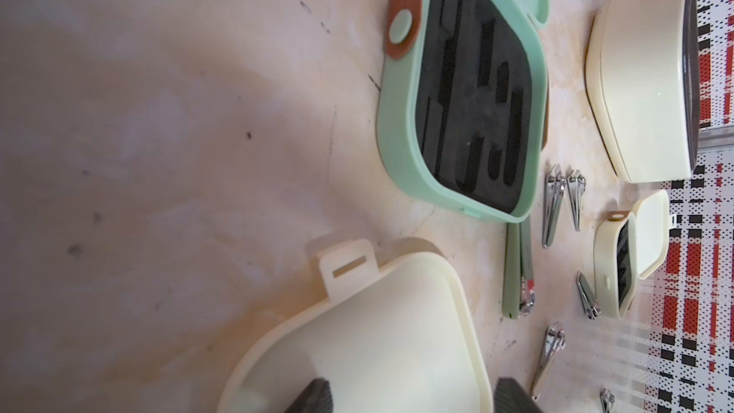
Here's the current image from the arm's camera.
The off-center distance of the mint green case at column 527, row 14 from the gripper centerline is 0.065 meters right.
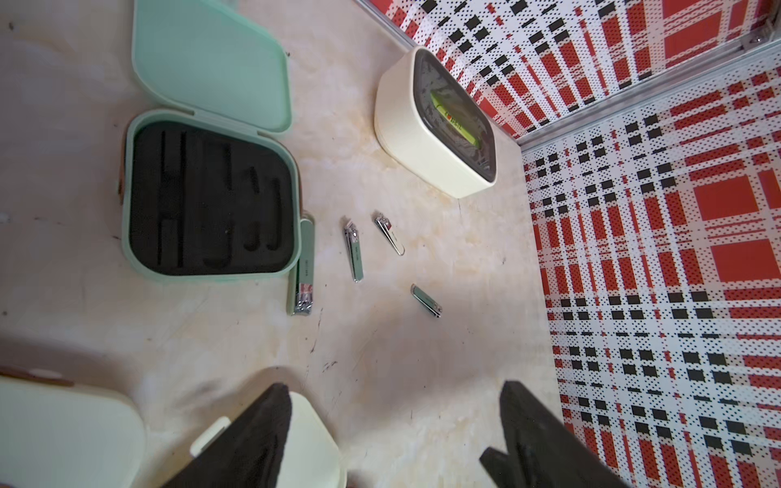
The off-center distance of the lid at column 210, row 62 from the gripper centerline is 0.141 meters left.
